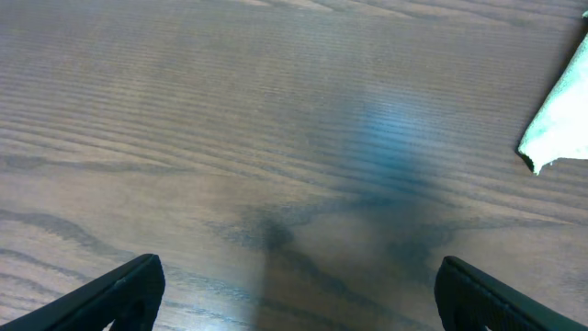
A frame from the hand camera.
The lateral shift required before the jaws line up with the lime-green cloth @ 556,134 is 19 centimeters right.
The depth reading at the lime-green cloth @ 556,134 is 21 centimeters.
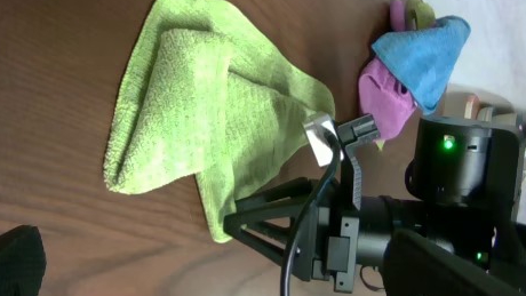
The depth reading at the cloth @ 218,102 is 31 centimeters.
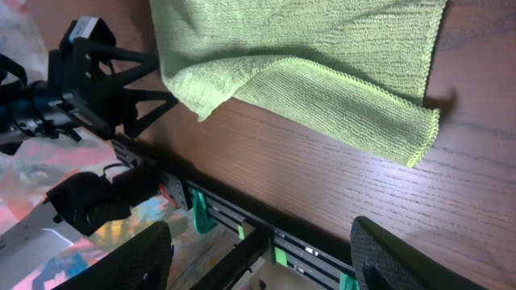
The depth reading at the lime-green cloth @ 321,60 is 20 centimeters.
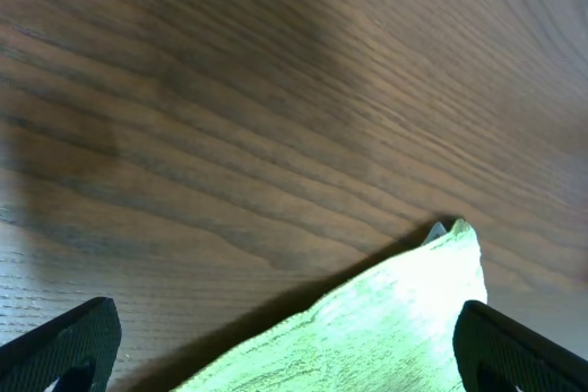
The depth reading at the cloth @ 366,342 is 22 centimeters.
